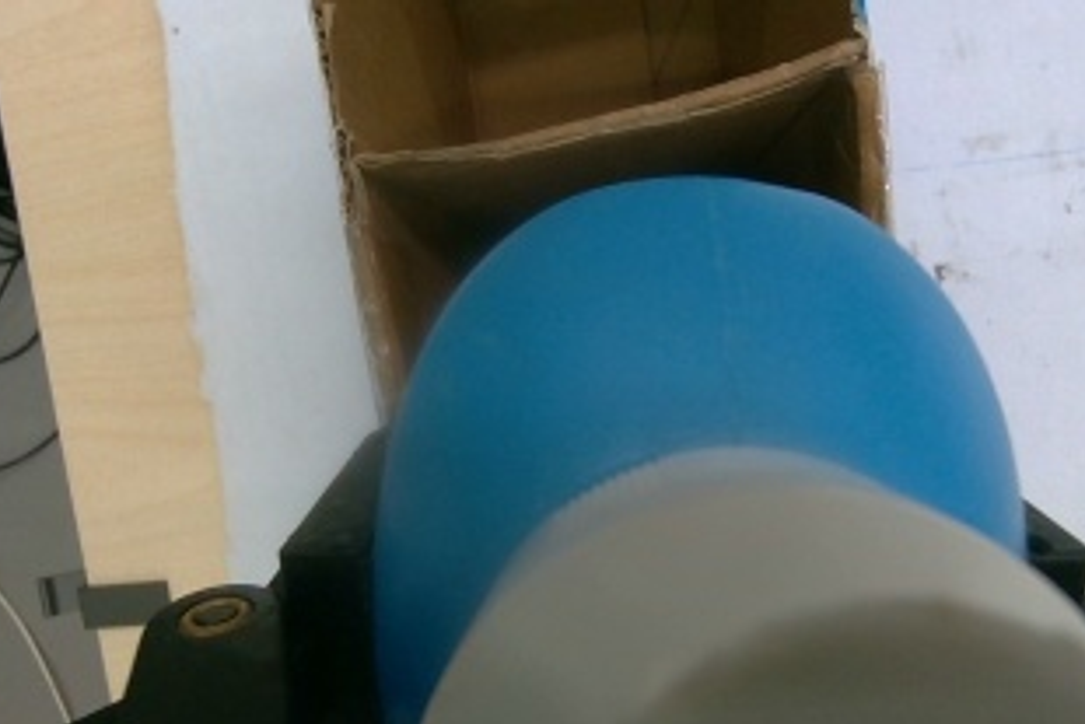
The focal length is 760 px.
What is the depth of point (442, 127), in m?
0.23
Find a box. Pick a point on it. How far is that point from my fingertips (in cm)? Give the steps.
Where the fingertips would meet: at (639, 471), depth ≈ 11.4 cm
Box: at (516, 103), depth ≈ 29.5 cm
Forward = object depth − fingertip depth = 29.5 − 11.4 = 18.1 cm
Right of the fingertips ≈ -3.2 cm
Down from the fingertips ≈ -13.1 cm
Distance = √(forward² + right² + down²) = √(18.1² + (-3.2)² + (-13.1)²) = 22.6 cm
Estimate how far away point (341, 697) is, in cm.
8.7
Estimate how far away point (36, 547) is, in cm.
107.3
